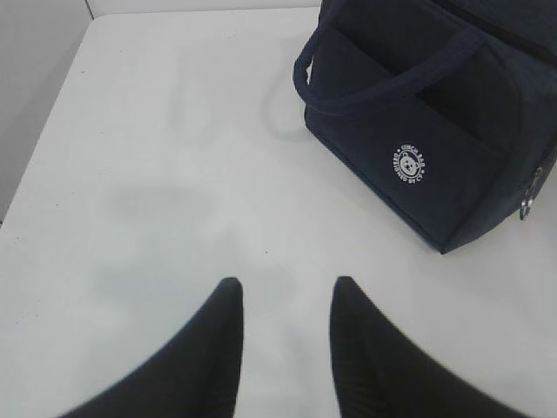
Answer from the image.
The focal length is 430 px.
### From where this photo was taken, how far away is the spot at pixel (298,216)? Roughly is fine. Answer in a sentence.
Along the camera's viewing axis, the spot at pixel (298,216) is 0.43 m out.

### Tell me the distance between the spot at pixel (240,16) and the spot at pixel (457,269). Roughly is fine. Answer in a sentence.
The estimated distance from the spot at pixel (457,269) to the spot at pixel (240,16) is 0.48 m.

### the spot at pixel (240,16) further from lens than the spot at pixel (457,269)
Yes.

### How far off is the spot at pixel (354,398) from whoever took this picture? Roughly is fine. Answer in a sentence.
Looking through the camera, the spot at pixel (354,398) is about 0.09 m away.

### Would the spot at pixel (231,244) be farther from the viewpoint than the spot at pixel (462,160)?
Yes.

